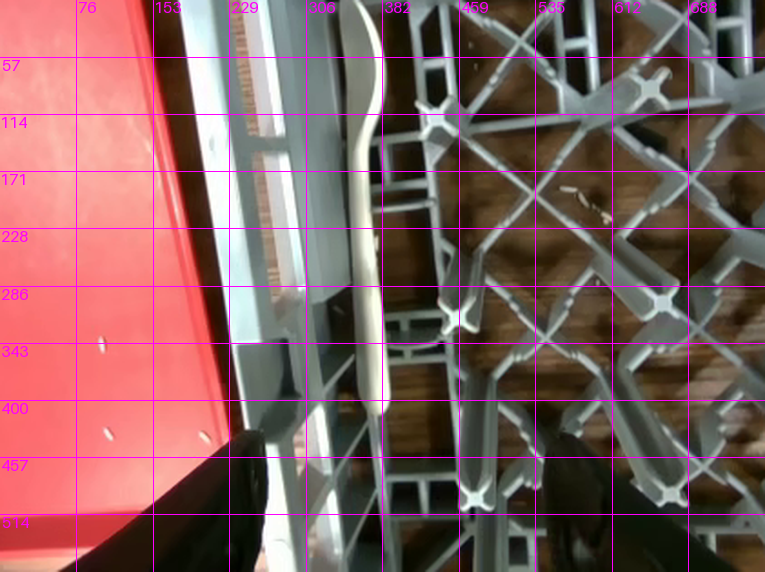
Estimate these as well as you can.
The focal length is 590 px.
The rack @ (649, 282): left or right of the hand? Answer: Right
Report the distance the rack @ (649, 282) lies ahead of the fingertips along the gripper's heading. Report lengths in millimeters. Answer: Approximately 66 millimeters
